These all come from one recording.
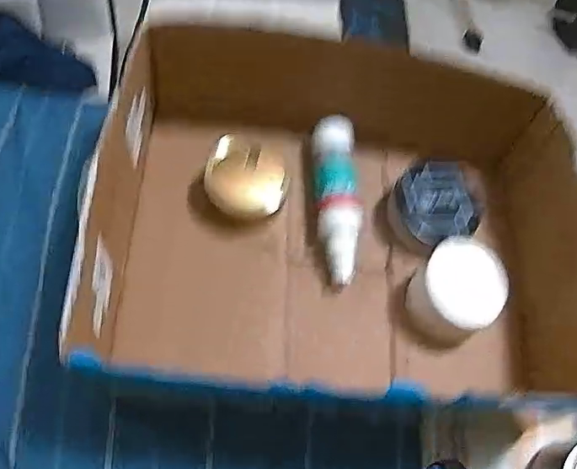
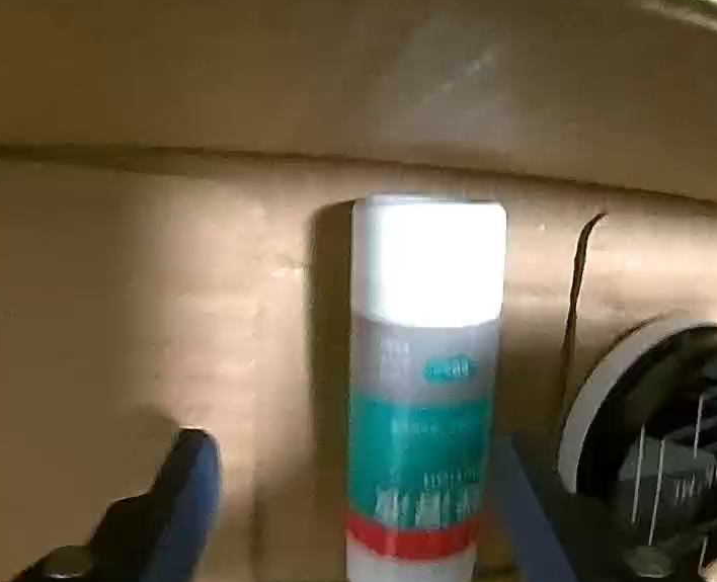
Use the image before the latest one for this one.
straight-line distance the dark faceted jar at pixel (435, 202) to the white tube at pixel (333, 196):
85 mm
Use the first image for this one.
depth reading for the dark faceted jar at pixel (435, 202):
407 mm
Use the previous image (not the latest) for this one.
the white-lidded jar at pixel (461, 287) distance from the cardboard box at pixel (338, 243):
97 mm
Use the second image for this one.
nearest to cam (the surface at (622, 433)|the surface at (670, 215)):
The surface at (622, 433)
